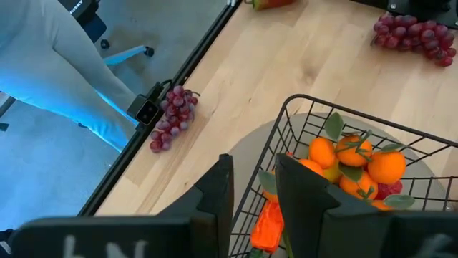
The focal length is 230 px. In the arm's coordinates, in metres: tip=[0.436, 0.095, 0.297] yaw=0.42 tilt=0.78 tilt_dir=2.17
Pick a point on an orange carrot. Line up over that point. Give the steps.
Orange carrot: pixel (268, 222)
Going straight down, the gripper lands at: (264, 207)
Error right in the image ~ 0.005 m
Error up in the image ~ -0.021 m
Image right, in the arm's axes = (cos(yaw), sin(yaw)) = (cos(0.42), sin(0.42)) = (0.913, 0.408)
Image up, in the arm's axes = (-sin(yaw), cos(yaw)) = (-0.408, 0.913)
Move = error right * image right + error up * image up = 0.005 * (0.913, 0.408) + (-0.021) * (-0.408, 0.913) = (0.013, -0.017) m
New position = tip + move = (0.436, 0.095) + (0.013, -0.017) = (0.449, 0.078) m
Distance to move = sqrt(0.013**2 + (-0.017)**2) = 0.021 m
Lined up already (within 0.02 m)? 0.021 >= 0.02, so no
